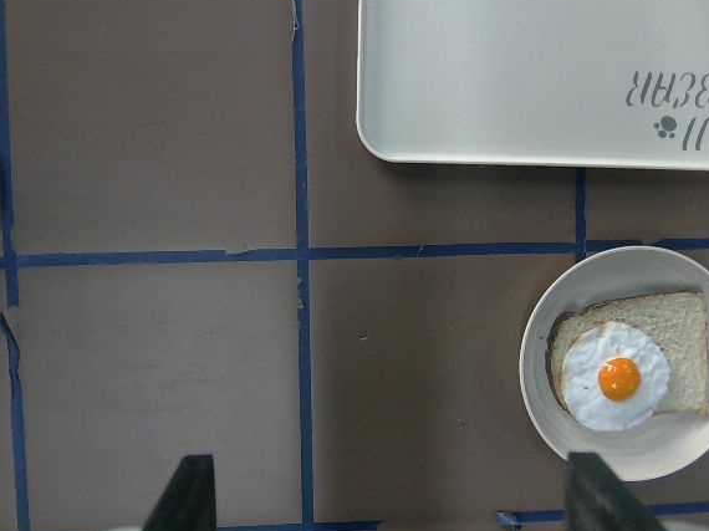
Is the fried egg left or right of the gripper, and by how much? (Unit: inches) No need to be exact. 8 to the right
What distance is the fried egg from the camera at? (Unit: inches) No need to be exact. Just the number. 19
